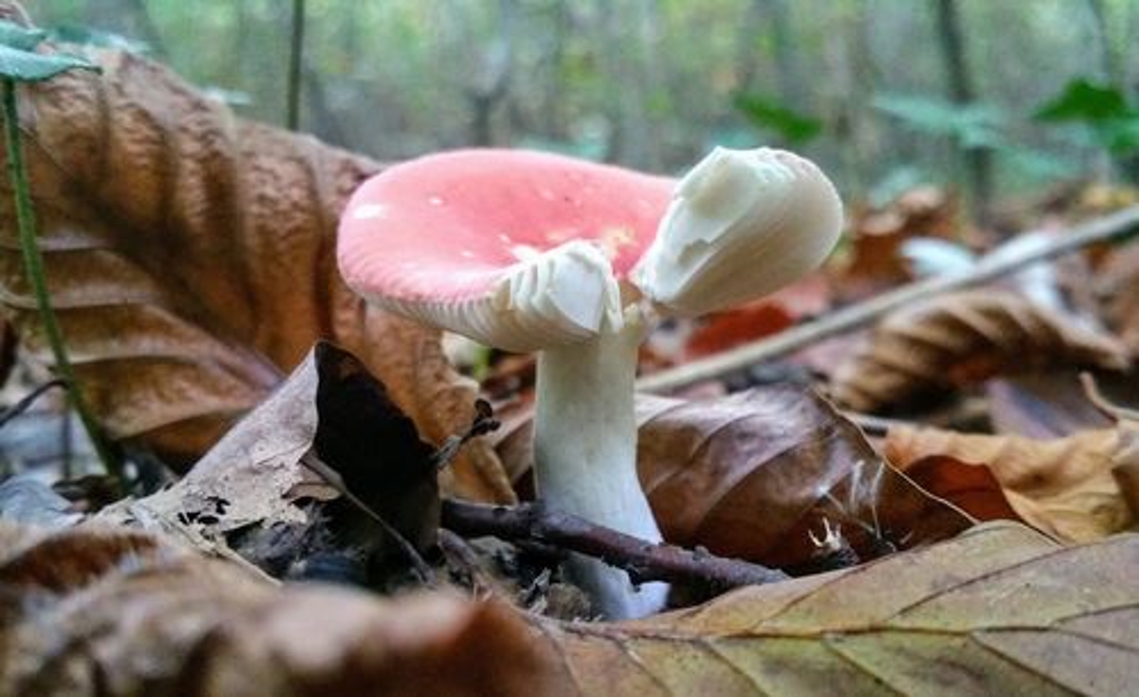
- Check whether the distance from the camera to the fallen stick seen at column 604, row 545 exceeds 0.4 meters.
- No.
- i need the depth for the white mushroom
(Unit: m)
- Approx. 0.258 meters.
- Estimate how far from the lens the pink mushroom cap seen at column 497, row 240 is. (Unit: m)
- Approx. 0.283 meters.
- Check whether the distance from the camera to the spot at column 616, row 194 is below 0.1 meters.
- No.
